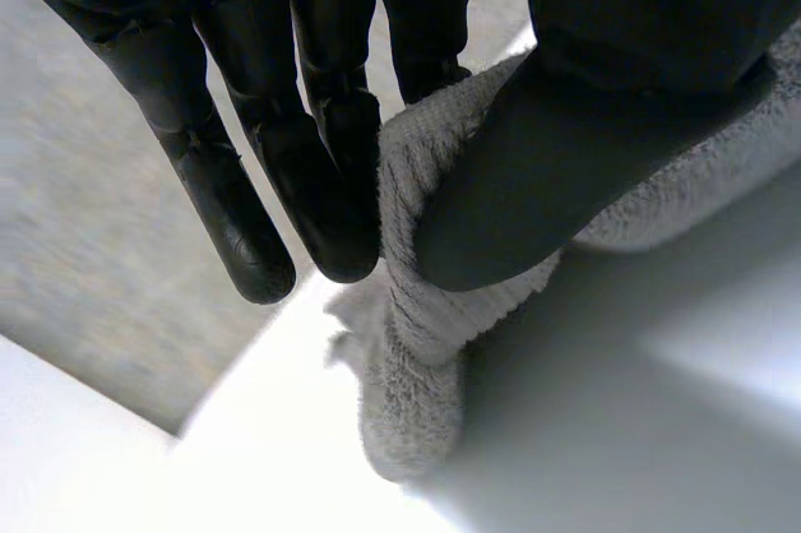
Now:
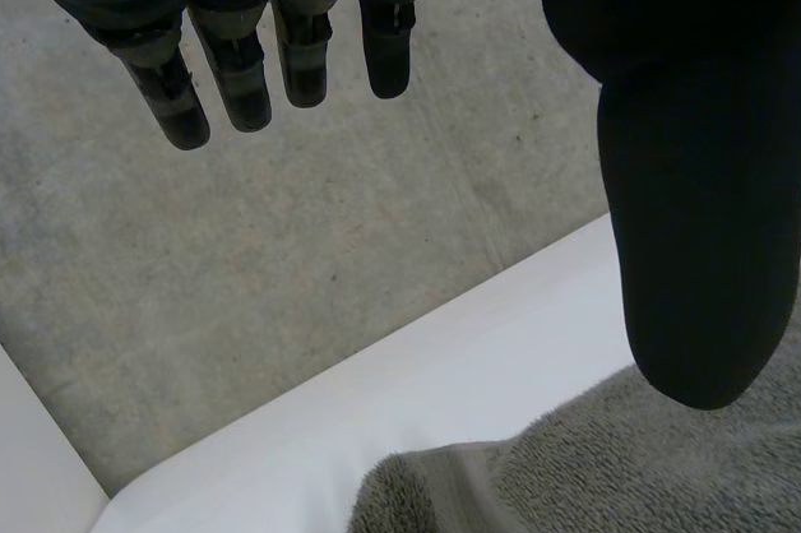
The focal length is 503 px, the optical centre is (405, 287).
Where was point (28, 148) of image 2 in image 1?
out of view
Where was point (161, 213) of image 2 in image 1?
[100, 164]
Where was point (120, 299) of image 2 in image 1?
[101, 262]
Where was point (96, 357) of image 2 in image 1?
[106, 323]
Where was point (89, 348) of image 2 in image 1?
[96, 317]
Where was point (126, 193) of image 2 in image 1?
[56, 156]
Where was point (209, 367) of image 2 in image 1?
[214, 296]
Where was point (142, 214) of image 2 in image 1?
[82, 172]
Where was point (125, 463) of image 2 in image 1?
[177, 405]
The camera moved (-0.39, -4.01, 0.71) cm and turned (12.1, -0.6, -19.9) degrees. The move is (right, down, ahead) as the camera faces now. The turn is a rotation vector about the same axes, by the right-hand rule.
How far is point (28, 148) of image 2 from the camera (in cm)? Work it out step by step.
Match in image 1: out of view, so can't triangulate
Depth by eye: about 54.4 cm
